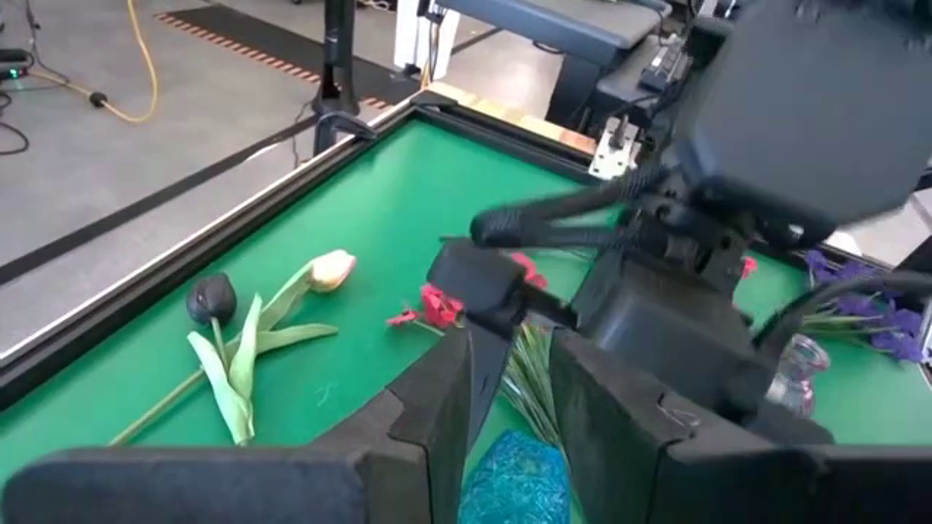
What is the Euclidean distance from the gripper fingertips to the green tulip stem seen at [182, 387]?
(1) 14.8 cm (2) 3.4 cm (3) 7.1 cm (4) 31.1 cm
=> (4)
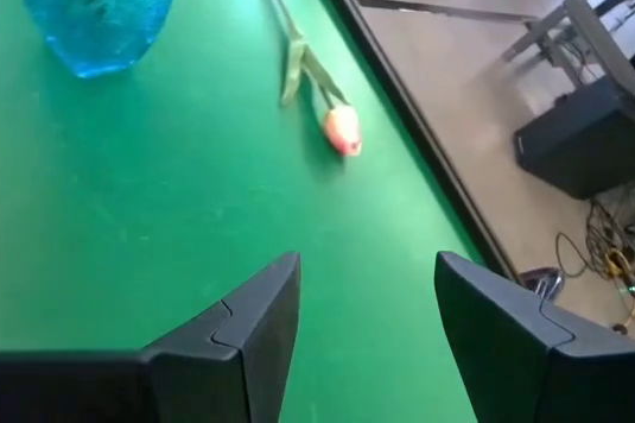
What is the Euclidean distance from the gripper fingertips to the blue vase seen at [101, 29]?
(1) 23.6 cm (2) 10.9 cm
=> (1)
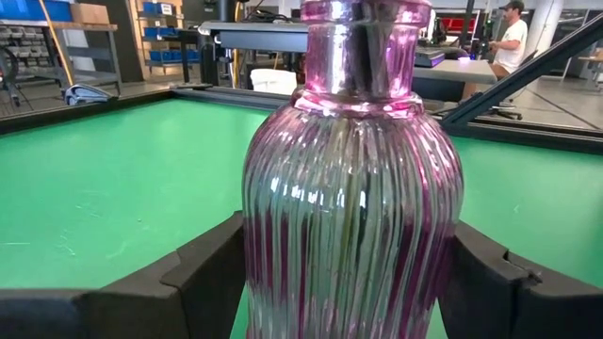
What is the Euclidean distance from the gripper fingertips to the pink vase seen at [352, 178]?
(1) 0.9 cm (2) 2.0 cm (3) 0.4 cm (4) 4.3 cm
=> (4)
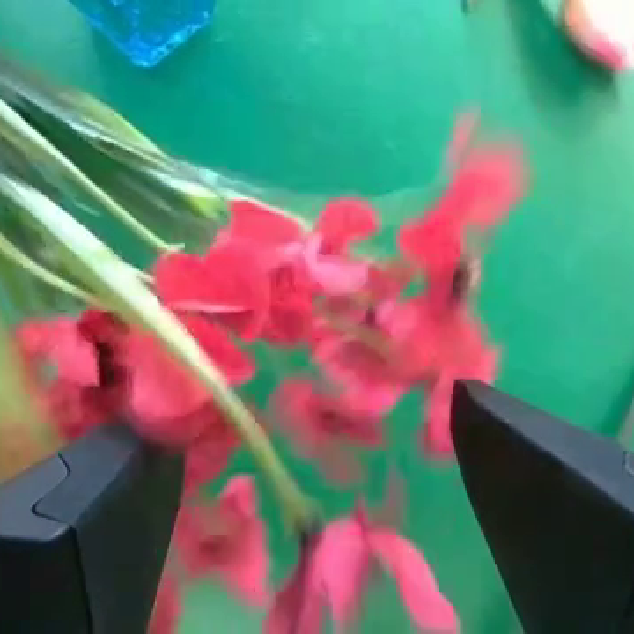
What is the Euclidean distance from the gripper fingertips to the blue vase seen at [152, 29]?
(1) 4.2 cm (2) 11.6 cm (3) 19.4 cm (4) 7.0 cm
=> (3)
